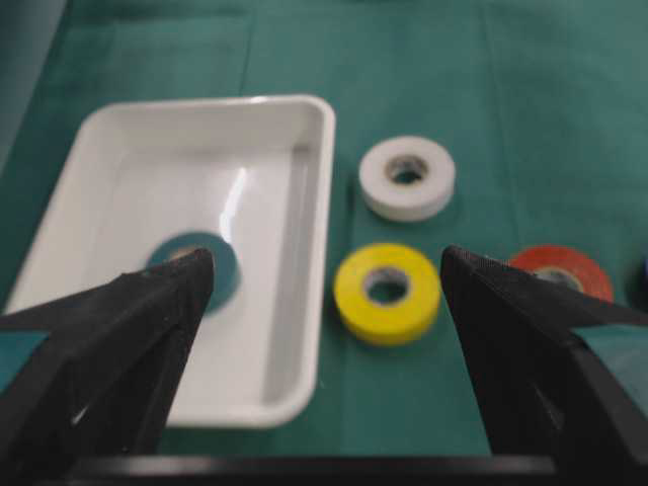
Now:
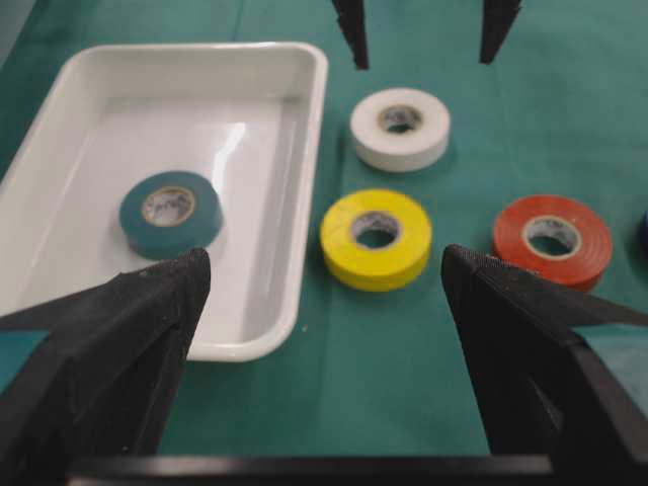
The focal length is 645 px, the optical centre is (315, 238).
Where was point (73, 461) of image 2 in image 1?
on the gripper
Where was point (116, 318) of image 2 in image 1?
on the gripper
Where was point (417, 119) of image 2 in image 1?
[423, 169]
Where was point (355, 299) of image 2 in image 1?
[370, 353]
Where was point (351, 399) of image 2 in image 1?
[369, 455]
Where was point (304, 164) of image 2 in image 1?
[316, 224]
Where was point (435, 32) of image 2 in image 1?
[438, 76]
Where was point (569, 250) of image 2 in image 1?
hidden
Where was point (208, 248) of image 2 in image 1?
[227, 305]
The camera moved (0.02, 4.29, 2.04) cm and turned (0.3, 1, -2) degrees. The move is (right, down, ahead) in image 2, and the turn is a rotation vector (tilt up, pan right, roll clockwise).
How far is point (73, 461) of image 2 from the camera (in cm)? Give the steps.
In image 1: it moves with the camera, so can't triangulate
Estimated depth ≈ 9.3 cm
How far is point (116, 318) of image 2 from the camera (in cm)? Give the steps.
In image 1: it moves with the camera, so can't triangulate
Estimated depth ≈ 10.9 cm
